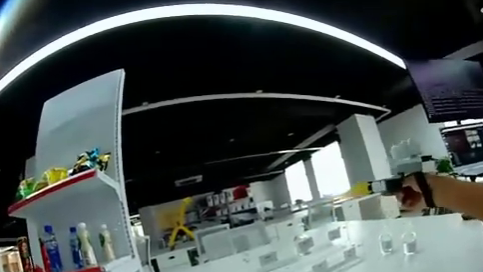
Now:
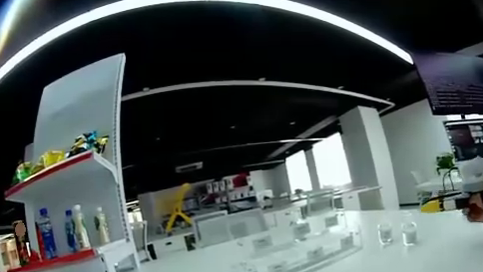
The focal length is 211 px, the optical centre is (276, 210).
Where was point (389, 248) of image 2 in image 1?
[391, 258]
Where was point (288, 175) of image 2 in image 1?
[288, 186]
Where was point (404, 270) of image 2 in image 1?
out of view
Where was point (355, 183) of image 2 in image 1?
[355, 191]
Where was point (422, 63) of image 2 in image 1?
[416, 71]
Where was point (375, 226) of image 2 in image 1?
[377, 237]
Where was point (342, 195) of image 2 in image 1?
[343, 204]
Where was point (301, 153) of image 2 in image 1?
[300, 163]
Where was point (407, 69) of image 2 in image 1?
[401, 75]
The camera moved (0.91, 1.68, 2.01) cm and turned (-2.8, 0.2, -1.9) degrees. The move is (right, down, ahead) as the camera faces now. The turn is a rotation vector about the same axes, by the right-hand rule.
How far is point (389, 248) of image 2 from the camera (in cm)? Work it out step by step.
Same point in image 1: (391, 258)
Lens distortion: too large to triangulate
Depth by eye ≈ 52.4 cm
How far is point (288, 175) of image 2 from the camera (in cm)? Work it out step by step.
Same point in image 1: (288, 186)
Lens distortion: small
Without the rotation = (288, 186) rotated by (2.8, -0.2, 1.9) degrees = (288, 176)
Disparity in y = 176 - 175 = 1 px, too small to triangulate
Depth by eye ≈ 571.2 cm
